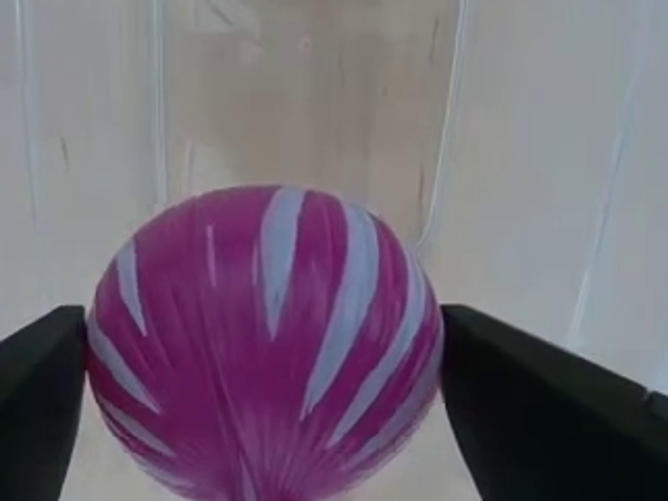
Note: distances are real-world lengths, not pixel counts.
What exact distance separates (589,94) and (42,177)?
15.0 cm

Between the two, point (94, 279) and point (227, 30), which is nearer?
point (227, 30)

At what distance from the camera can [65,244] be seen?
7.56 inches

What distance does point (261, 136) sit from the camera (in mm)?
184

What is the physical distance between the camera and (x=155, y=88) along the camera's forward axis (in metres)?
0.176

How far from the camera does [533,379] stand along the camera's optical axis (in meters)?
0.088

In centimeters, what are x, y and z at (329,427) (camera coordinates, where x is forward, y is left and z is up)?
(8.9, 0.1, -2.3)

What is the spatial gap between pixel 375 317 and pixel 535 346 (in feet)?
0.074

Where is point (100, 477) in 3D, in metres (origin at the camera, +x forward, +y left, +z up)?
(0.225, 0.080, -0.078)

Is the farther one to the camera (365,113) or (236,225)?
(365,113)

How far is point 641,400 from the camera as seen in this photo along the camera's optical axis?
8.2cm

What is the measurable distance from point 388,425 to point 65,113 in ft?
0.429

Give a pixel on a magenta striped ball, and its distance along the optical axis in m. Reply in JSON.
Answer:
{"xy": [265, 360], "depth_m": 0.086}

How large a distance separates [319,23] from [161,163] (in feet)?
0.187

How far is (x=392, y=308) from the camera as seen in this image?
0.309ft

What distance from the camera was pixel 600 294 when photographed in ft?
0.687

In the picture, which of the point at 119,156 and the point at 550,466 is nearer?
the point at 550,466

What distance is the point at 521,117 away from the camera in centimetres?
18.8
